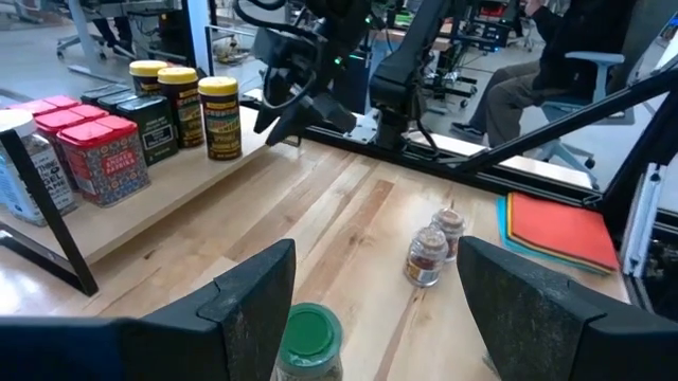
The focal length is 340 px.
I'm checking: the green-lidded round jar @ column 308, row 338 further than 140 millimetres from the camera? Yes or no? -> yes
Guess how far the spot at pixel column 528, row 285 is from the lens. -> 71 millimetres
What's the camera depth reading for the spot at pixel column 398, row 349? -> 324 millimetres
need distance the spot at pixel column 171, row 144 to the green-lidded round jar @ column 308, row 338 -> 378 millimetres
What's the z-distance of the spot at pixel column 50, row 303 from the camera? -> 329 millimetres
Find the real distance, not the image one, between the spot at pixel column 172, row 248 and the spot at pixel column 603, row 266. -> 531 millimetres
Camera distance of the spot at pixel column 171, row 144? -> 475 millimetres
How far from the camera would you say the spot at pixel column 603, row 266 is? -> 427 millimetres
